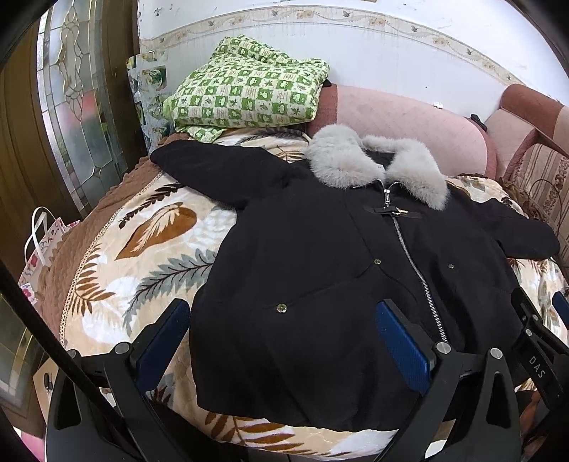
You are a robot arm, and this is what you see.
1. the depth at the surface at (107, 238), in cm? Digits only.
32.1
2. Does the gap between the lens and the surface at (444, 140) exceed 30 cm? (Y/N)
Y
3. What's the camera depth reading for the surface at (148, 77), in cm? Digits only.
61.7
